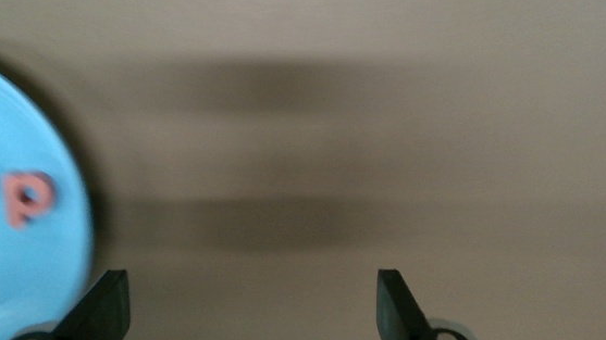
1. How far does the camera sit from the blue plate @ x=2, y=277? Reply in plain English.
As far as I can tell, the blue plate @ x=2, y=277 is 24.3 centimeters from the camera.
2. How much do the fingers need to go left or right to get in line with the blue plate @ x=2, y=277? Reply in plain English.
The left-right offset of the blue plate @ x=2, y=277 with respect to the end effector is 15.2 centimeters left.
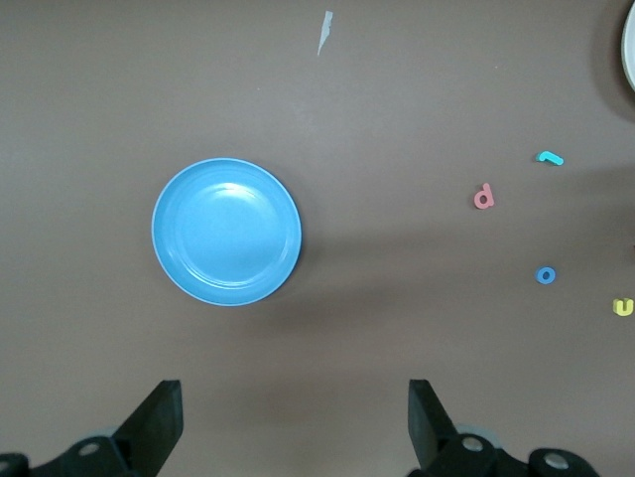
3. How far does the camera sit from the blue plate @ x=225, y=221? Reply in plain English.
As far as I can tell, the blue plate @ x=225, y=221 is 52.3 centimeters from the camera.
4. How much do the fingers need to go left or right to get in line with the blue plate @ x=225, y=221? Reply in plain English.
The left-right offset of the blue plate @ x=225, y=221 with respect to the end effector is 11.9 centimeters left.
